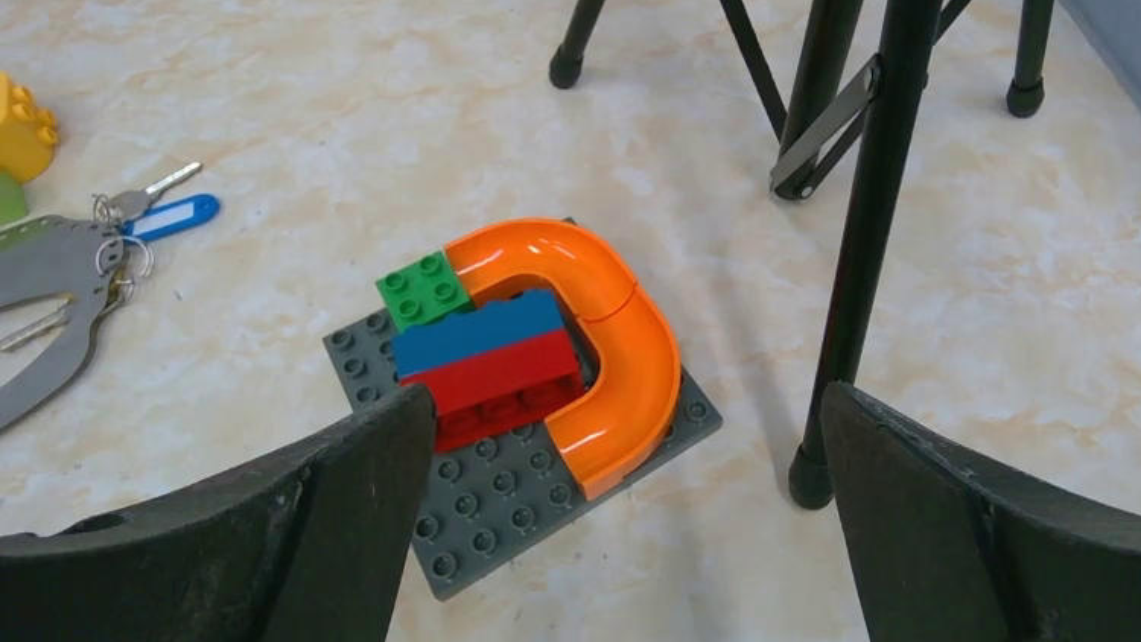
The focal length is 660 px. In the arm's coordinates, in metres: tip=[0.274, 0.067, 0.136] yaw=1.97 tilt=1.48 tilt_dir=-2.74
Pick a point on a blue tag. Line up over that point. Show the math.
Blue tag: pixel (186, 213)
Where the gripper would land: (645, 547)
Error right in the picture ~ -0.236 m
Error up in the picture ~ 0.164 m
Picture right, in the arm's axes = (cos(yaw), sin(yaw)) = (cos(1.97), sin(1.97)) = (-0.389, 0.921)
Picture up, in the arm's axes = (-sin(yaw), cos(yaw)) = (-0.921, -0.389)
Move = error right * picture right + error up * picture up = -0.236 * (-0.389, 0.921) + 0.164 * (-0.921, -0.389) = (-0.059, -0.281) m
New position = tip + move = (0.274, 0.067) + (-0.059, -0.281) = (0.215, -0.214) m
Distance to move = sqrt((-0.059)**2 + (-0.281)**2) = 0.287 m
Lined up before the move (within 0.02 m)? 0.287 >= 0.02, so no
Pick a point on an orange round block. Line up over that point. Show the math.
Orange round block: pixel (525, 254)
Where the gripper would land: (645, 547)
Error right in the picture ~ -0.052 m
Error up in the picture ~ 0.119 m
Picture right, in the arm's axes = (cos(yaw), sin(yaw)) = (cos(1.97), sin(1.97)) = (-0.389, 0.921)
Picture up, in the arm's axes = (-sin(yaw), cos(yaw)) = (-0.921, -0.389)
Move = error right * picture right + error up * picture up = -0.052 * (-0.389, 0.921) + 0.119 * (-0.921, -0.389) = (-0.089, -0.094) m
New position = tip + move = (0.274, 0.067) + (-0.089, -0.094) = (0.185, -0.027) m
Distance to move = sqrt((-0.089)**2 + (-0.094)**2) = 0.129 m
Lined up before the move (within 0.02 m)? 0.129 >= 0.02, so no
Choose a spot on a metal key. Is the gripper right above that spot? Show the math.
Metal key: pixel (131, 203)
Where the gripper would land: (645, 547)
Error right in the picture ~ -0.271 m
Error up in the picture ~ 0.174 m
Picture right, in the arm's axes = (cos(yaw), sin(yaw)) = (cos(1.97), sin(1.97)) = (-0.389, 0.921)
Picture up, in the arm's axes = (-sin(yaw), cos(yaw)) = (-0.921, -0.389)
Move = error right * picture right + error up * picture up = -0.271 * (-0.389, 0.921) + 0.174 * (-0.921, -0.389) = (-0.055, -0.317) m
New position = tip + move = (0.274, 0.067) + (-0.055, -0.317) = (0.219, -0.250) m
Distance to move = sqrt((-0.055)**2 + (-0.317)**2) = 0.322 m
Lined up (within 0.02 m)? 0.322 >= 0.02, so no
